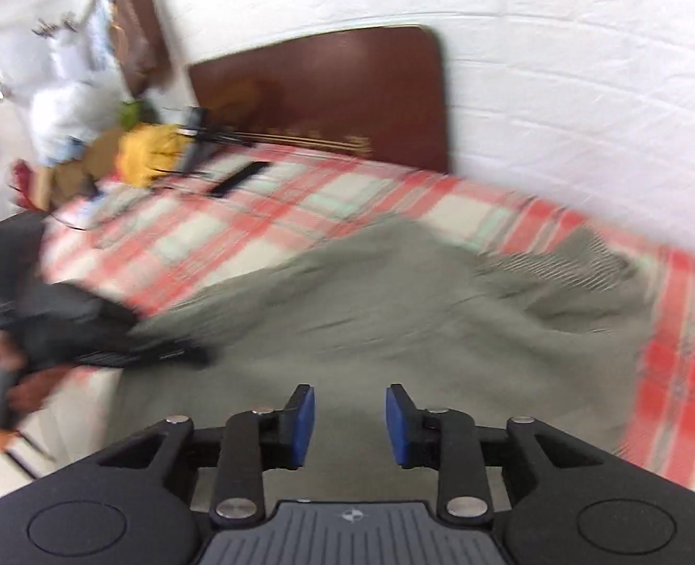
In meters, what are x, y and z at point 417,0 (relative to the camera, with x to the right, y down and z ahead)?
(0.100, -0.415, 0.464)

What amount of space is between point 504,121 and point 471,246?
20.9cm

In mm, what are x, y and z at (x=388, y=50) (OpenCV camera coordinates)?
(62, -363, 538)

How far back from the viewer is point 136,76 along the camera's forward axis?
968 millimetres

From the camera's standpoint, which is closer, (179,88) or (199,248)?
(199,248)

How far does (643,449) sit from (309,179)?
632 mm

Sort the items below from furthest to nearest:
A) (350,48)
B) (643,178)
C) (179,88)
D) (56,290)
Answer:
(179,88) > (350,48) > (643,178) > (56,290)

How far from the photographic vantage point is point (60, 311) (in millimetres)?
235

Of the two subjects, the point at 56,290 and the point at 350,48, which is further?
the point at 350,48

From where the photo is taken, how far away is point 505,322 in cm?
29.0

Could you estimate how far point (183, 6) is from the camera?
0.821 metres

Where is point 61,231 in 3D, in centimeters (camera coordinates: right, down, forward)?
(-78.2, -14.8, 86.3)

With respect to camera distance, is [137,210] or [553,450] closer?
[553,450]

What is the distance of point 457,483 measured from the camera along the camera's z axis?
0.203 feet

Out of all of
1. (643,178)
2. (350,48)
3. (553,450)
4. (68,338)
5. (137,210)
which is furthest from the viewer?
(137,210)

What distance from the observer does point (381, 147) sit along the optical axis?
0.674m

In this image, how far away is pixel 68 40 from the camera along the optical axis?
1.397 meters

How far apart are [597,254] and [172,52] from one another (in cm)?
125.0

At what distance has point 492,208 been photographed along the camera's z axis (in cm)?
50.0

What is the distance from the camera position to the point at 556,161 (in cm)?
47.5

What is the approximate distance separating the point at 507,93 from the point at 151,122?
4.557 feet

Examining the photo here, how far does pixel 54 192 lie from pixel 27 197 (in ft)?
2.348

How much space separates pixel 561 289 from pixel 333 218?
1.147 feet
